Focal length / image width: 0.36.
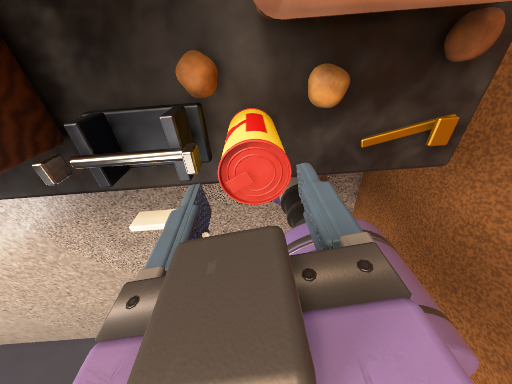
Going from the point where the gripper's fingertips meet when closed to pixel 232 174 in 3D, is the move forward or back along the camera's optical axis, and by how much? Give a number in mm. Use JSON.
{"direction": "forward", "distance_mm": 28}

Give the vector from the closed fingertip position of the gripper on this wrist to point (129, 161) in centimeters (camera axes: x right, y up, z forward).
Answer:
(-13.3, 3.1, 5.9)

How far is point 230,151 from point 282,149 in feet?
0.15

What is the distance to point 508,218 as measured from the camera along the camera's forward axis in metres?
0.61

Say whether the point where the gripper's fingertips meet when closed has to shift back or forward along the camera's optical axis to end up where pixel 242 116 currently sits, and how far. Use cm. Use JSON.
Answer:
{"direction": "forward", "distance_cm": 8.3}

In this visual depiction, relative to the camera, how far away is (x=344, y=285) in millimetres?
60

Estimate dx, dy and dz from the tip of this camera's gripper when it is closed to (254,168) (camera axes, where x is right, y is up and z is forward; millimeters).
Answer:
(2, 19, 26)

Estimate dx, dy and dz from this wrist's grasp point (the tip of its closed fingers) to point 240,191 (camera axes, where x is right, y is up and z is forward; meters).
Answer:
(-0.012, -0.002, 0.039)

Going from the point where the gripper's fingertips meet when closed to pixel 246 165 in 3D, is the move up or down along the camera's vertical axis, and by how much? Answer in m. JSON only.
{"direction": "up", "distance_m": 0.022}

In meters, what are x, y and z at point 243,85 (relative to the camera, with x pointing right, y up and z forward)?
(-0.016, 0.134, 0.253)

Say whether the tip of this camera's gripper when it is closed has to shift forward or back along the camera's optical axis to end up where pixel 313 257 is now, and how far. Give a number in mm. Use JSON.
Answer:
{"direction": "back", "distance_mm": 88}

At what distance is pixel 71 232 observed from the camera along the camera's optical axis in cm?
163.3

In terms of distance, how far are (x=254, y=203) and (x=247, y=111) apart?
0.415 feet

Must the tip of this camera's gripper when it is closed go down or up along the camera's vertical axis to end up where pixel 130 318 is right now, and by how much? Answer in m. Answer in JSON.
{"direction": "down", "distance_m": 0.043}

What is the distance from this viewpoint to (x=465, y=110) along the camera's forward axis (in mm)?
281

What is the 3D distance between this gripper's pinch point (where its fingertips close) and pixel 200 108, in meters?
0.15

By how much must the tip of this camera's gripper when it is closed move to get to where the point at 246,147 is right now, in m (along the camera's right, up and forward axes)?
(-0.005, 0.036, 0.014)

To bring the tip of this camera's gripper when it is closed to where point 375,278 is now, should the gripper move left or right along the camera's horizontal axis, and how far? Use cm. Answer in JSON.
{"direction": "right", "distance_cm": 3.9}

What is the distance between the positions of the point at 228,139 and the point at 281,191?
0.07 m

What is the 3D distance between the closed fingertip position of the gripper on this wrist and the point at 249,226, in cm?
154.2
